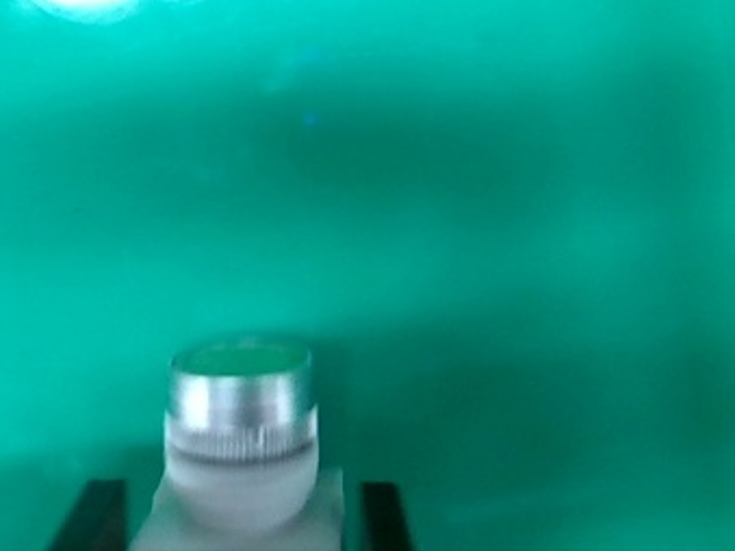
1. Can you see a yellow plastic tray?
no
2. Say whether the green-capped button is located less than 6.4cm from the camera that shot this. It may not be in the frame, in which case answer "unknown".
no
